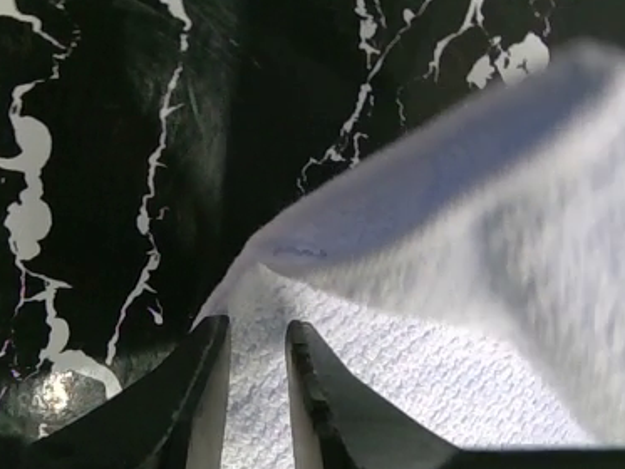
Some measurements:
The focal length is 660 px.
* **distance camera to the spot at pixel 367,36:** 5.7 in
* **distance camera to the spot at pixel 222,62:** 5.2 in
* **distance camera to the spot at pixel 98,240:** 5.2 in
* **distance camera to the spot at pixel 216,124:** 5.4 in
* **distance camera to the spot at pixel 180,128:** 5.2 in
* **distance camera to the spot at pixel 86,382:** 5.6 in
